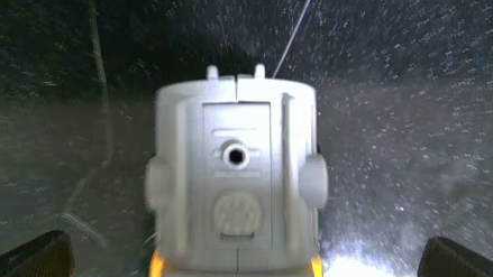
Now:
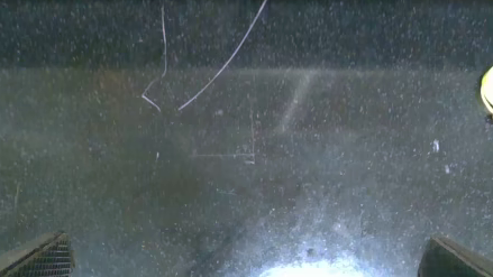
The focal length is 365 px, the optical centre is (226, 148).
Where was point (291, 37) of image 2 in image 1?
[400, 46]
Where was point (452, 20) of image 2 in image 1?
out of view
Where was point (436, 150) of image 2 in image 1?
out of view
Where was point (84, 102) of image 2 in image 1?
out of view
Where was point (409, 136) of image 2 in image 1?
out of view
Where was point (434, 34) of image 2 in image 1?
out of view
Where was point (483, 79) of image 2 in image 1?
out of view
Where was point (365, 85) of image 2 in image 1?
out of view
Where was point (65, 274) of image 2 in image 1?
on the gripper
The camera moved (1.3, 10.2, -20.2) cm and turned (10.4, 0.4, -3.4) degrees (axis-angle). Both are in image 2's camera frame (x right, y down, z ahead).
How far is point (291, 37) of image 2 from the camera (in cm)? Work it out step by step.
Same point in image 1: (400, 46)
Lens distortion: small
Without the rotation = (400, 46) rotated by (-10.4, -0.4, 3.4) degrees = (395, 125)
Shift in x = 395 − 291 = 104 px
Pixels from centre = 395 − 226 = 169 px
Depth = (focal length × move right − pixels from centre × move ahead) ÷ shift = (365 × 1.3 − 169 × (-20.2)) ÷ 104 = (474.5 − (-3413.8)) ÷ 104 = 3888.3 ÷ 104 = 37.4 cm
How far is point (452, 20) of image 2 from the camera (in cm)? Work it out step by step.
Same point in image 1: out of view, so can't triangulate
Depth ≈ 38.3 cm
